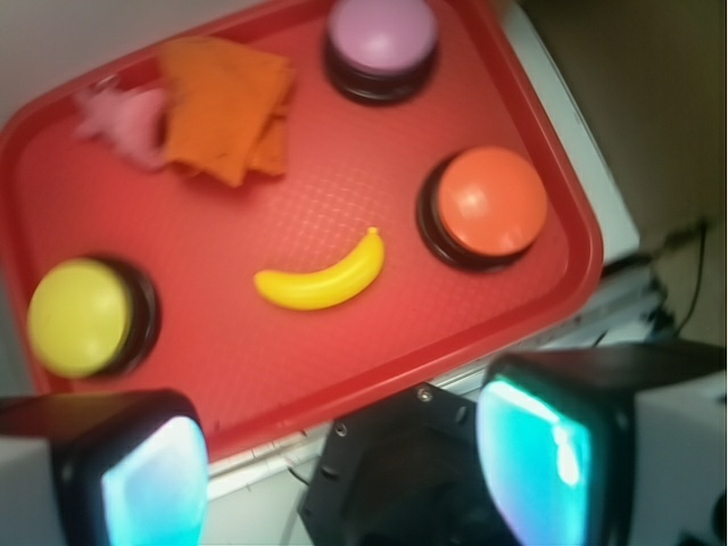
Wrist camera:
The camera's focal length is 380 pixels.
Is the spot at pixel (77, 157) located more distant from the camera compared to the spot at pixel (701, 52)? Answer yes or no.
Yes.
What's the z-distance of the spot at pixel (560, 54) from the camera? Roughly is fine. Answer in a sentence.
The spot at pixel (560, 54) sits about 276 millimeters away.
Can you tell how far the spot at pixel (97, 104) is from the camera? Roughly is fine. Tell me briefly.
Estimated at 267 millimeters.
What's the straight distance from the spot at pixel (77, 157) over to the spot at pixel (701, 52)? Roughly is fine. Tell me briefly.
Around 416 millimeters.
